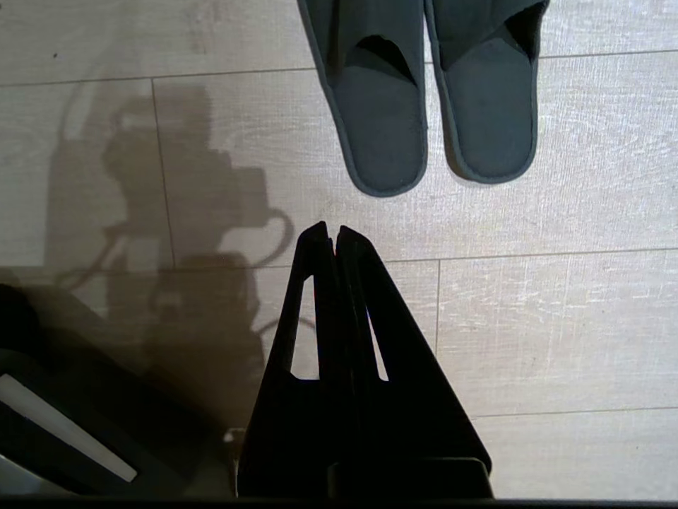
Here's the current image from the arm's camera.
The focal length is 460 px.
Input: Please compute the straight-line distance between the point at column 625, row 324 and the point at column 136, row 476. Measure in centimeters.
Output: 52.4 centimeters
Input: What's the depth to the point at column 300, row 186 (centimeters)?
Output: 46.4 centimeters
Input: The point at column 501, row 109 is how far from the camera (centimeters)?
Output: 43.9 centimeters
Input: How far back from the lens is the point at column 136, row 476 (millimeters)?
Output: 310 millimeters
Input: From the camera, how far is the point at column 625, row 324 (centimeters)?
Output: 53.8 centimeters
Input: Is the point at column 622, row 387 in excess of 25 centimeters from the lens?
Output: Yes
